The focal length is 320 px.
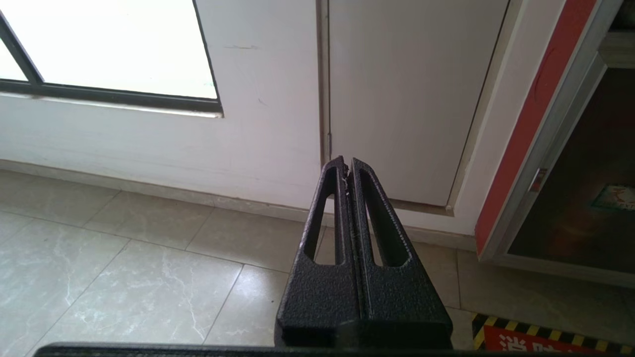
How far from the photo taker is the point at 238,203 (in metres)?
1.612

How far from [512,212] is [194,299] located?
47.62 inches

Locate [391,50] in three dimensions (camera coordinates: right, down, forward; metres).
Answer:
(0.227, -0.407, 1.015)

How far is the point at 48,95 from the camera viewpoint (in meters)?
1.536

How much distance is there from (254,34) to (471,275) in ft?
4.070

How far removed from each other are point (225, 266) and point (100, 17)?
111.7 cm

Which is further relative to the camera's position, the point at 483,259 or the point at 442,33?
the point at 483,259

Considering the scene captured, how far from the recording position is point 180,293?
1.306 metres

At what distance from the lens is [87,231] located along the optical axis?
5.207ft

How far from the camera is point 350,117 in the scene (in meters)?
1.198

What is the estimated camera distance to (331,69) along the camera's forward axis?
1101 millimetres

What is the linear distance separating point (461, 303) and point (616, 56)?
920 mm

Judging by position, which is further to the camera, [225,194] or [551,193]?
[225,194]

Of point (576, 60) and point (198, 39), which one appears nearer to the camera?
point (576, 60)

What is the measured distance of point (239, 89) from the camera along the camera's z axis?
120.8 cm

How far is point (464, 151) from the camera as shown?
1168 millimetres

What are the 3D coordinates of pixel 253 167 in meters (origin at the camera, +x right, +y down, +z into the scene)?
(-0.293, -0.056, 1.449)

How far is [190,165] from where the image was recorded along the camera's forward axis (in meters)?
1.549

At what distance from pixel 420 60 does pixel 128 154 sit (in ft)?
4.722

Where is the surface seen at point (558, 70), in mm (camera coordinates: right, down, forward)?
(592, -270, 794)

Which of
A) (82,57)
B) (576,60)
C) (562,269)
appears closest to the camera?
(576,60)

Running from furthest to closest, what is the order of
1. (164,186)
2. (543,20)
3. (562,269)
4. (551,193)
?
(164,186) → (562,269) → (551,193) → (543,20)

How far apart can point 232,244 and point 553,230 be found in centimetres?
125.1
